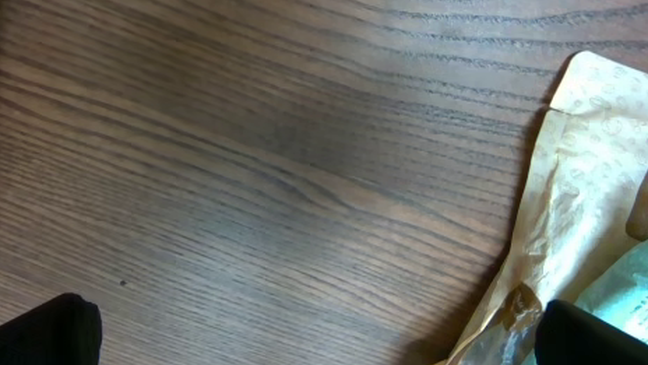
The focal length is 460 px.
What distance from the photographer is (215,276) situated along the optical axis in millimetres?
237

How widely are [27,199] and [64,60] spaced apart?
0.076 meters

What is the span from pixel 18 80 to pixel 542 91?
0.780 ft

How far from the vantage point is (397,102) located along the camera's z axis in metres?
0.202

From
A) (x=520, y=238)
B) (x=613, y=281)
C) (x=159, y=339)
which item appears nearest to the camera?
(x=613, y=281)

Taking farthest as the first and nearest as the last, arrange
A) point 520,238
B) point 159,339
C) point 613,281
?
1. point 159,339
2. point 520,238
3. point 613,281

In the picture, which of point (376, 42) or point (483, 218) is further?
point (483, 218)

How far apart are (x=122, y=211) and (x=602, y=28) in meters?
0.235

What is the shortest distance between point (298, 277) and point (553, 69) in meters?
0.154

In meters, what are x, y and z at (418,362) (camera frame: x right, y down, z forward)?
(0.051, 0.098, 0.252)

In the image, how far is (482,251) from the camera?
8.93 inches

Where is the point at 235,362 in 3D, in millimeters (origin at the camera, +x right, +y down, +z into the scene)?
(-50, 100, 256)

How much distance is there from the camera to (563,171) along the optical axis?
0.194 meters

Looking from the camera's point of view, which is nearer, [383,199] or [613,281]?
[613,281]

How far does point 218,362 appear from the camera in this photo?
25.7 cm

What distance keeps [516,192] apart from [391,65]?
3.33 inches

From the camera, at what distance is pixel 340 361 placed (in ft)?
0.832

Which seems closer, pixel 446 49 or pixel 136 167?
pixel 446 49

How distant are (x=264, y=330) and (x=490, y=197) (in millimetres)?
136

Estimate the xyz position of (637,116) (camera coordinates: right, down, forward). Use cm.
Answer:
(13.3, -2.8, 19.3)

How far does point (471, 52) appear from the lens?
194 millimetres

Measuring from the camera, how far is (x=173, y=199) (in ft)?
0.729

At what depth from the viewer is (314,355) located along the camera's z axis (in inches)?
9.95
